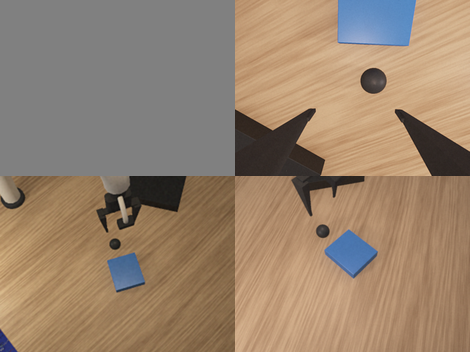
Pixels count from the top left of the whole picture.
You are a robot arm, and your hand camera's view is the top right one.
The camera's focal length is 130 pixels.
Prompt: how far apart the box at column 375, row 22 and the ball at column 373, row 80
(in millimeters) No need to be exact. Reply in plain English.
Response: They're about 77 millimetres apart.

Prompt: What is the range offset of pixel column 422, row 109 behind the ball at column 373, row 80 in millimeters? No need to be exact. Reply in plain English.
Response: About 53 millimetres further away.

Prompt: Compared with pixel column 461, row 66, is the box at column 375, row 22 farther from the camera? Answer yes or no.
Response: No.

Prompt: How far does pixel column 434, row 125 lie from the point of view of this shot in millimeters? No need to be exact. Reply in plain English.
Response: About 237 millimetres from the camera.

